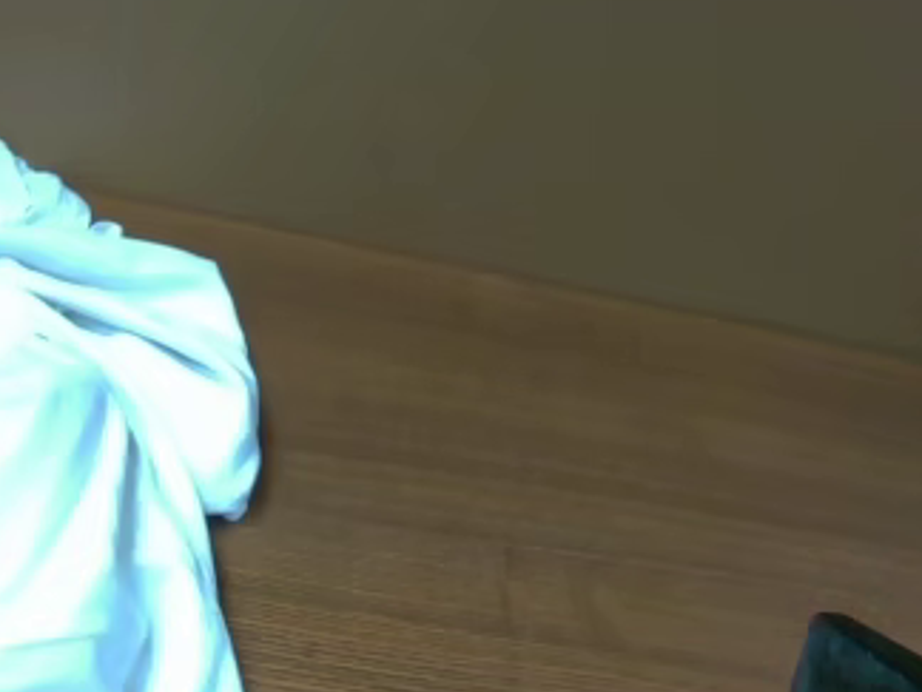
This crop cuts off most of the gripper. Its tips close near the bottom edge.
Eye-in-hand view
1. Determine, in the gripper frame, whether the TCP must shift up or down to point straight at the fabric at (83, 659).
down
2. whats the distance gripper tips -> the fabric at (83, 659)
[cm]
approx. 17.9 cm
